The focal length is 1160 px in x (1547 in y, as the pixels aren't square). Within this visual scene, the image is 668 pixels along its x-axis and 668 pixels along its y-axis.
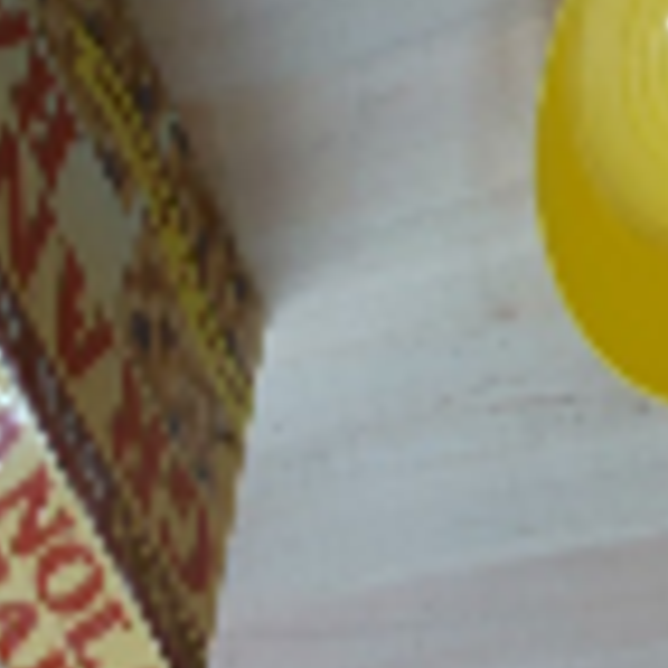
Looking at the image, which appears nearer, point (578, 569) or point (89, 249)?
point (89, 249)

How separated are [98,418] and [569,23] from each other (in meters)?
0.148

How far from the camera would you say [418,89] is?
0.335 m

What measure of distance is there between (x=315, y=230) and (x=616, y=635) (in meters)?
0.160

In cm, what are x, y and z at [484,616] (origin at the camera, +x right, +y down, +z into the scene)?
(5.4, 7.5, 41.3)

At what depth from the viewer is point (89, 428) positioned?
9.99 inches

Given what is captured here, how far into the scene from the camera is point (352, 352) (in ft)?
1.221

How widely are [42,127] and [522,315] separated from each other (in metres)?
0.161

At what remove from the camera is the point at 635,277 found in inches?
13.06

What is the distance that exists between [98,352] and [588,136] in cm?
14.6

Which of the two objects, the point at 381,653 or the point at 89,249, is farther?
the point at 381,653

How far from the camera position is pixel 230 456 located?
0.316 metres

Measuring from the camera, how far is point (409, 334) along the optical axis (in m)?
0.369

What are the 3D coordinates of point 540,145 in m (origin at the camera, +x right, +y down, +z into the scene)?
(0.056, -0.038, 0.308)

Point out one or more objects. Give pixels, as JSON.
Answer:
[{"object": "upright granola bar box", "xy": [32, 305]}]

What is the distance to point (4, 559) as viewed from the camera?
24.9cm

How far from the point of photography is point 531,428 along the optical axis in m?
0.380
